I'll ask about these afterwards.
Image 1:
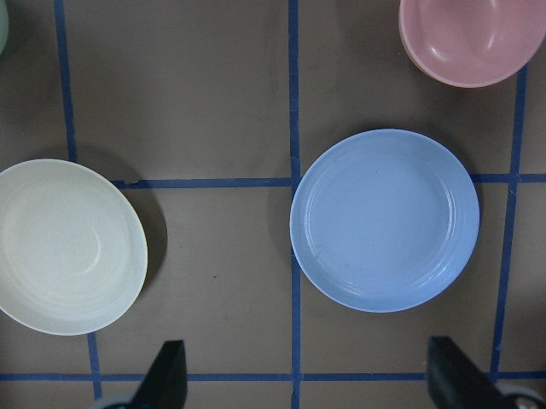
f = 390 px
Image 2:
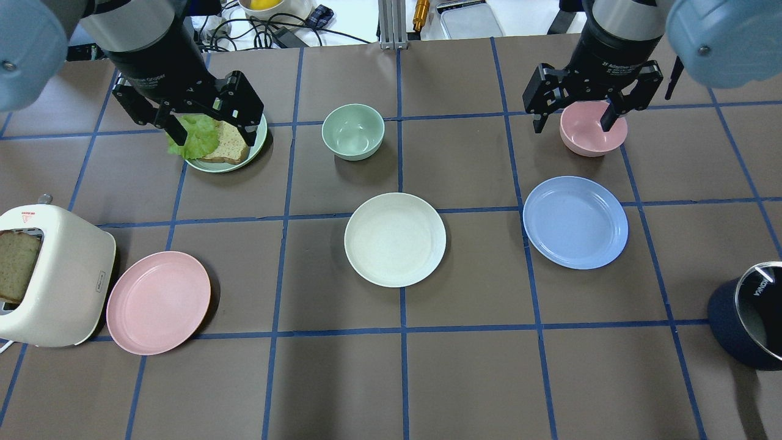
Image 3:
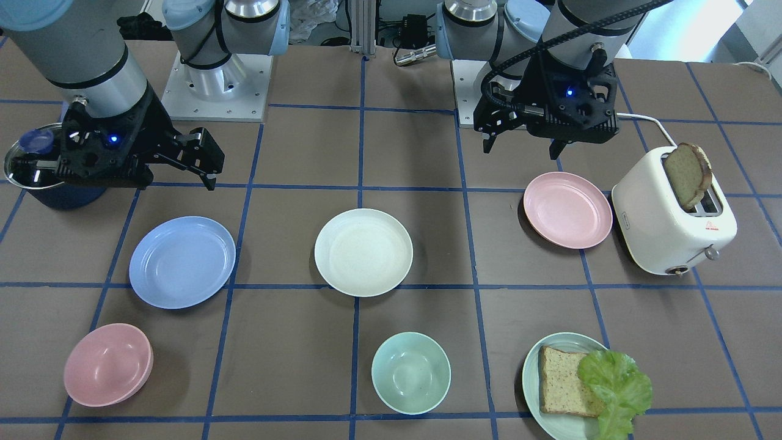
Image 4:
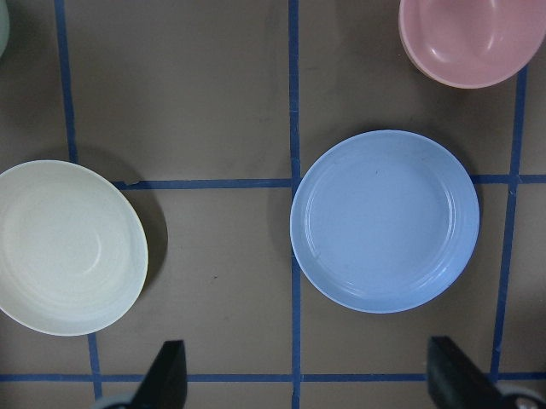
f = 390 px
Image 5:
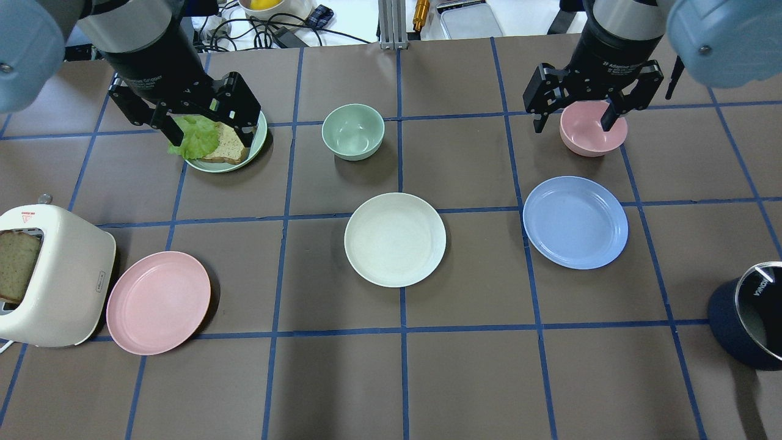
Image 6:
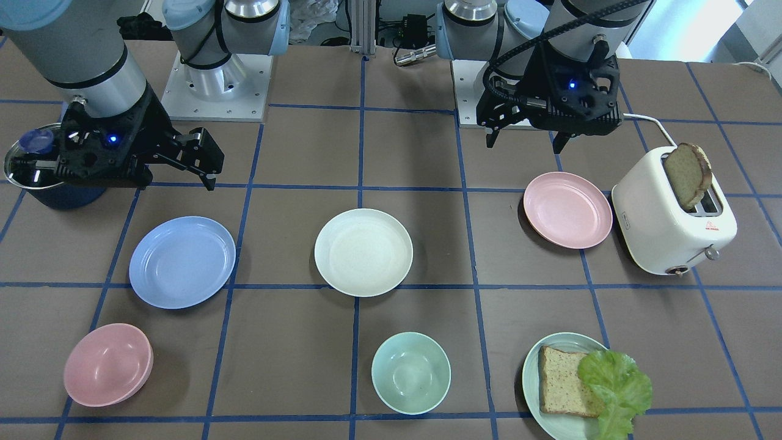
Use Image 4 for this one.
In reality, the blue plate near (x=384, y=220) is 0.203 m wide.
